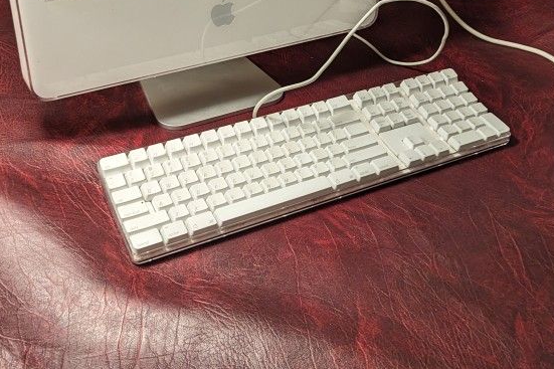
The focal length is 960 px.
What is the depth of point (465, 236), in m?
0.937
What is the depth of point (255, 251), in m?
0.906
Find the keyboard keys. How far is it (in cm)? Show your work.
Position in the image: (290, 161)
Endpoints: (115, 210), (487, 109)
Size in the image = √((487 - 115)² + (210 - 109)²) = 385 px
Real size ≈ 39.2 cm
Depth = focal length × real size / size in the image = 960 × 39.2 / 385 = 97.7 cm
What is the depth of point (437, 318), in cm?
85.4
